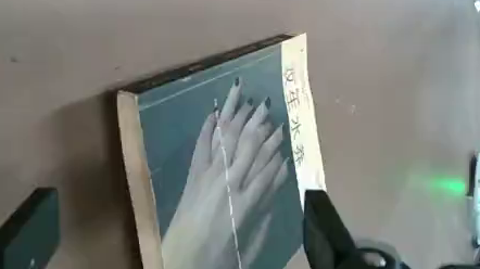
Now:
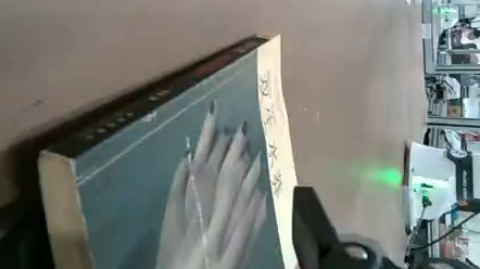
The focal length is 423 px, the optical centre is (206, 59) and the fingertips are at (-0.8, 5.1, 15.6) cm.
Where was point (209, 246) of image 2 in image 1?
[231, 179]
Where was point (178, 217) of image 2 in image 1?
[206, 151]
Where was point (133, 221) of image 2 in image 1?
[172, 140]
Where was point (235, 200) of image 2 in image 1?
[256, 154]
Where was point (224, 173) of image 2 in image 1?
[246, 131]
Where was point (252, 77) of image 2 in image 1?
[276, 64]
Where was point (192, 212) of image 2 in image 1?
[218, 151]
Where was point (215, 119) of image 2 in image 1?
[240, 91]
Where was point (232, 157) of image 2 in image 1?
[255, 122]
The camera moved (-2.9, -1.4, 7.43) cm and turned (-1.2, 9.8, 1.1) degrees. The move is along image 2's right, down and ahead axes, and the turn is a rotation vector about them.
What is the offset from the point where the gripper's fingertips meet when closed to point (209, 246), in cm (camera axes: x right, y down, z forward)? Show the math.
Match in image 1: (231, 179)
Lens distortion: small
With the camera's turn undone = (231, 179) rotated by (1.2, -9.8, -1.1) degrees = (161, 170)
Shift in y = 170 − 246 = -76 px
Pixels from centre = 170 − 59 = 111 px
Depth = (focal length × move down − pixels from centre × move ahead) / shift = (423 × (-1.4) − 111 × 7.43) / (-76) = (-592.2 − 824.73) / (-76) = -1416.93 / (-76) = 18.6 cm
Right of the camera = (x − centre x) × depth / focal length = (209 − 206) × 18.6 / 423 = 0.1 cm
Down from the camera = (y − centre y) × depth / focal length = (246 − 59) × 18.6 / 423 = 8.2 cm
From the fingertips = (right, down, depth) − fingertips = (0.1, 8.2, 18.6) − (-0.8, 5.1, 15.6) = (0.9, 3.1, 3.0) cm
Between the fingers? no
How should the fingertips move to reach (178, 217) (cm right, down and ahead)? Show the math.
Match in image 1: (206, 151)
Lens distortion: small
With the camera's turn undone = (206, 151) rotated by (1.2, -9.8, -1.1) degrees = (135, 144)
Shift in y = 144 − 217 = -73 px
Pixels from centre = 144 − 59 = 85 px
Depth = (focal length × move down − pixels from centre × move ahead) / shift = (423 × (-1.4) − 85 × 7.43) / (-73) = (-592.2 − 631.55) / (-73) = -1223.75 / (-73) = 16.8 cm
Right of the camera = (x − centre x) × depth / focal length = (178 − 206) × 16.8 / 423 = -1.1 cm
Down from the camera = (y − centre y) × depth / focal length = (217 − 59) × 16.8 / 423 = 6.3 cm
From the fingertips = (right, down, depth) − fingertips = (-1.1, 6.3, 16.8) − (-0.8, 5.1, 15.6) = (-0.3, 1.2, 1.2) cm
Between the fingers? maybe
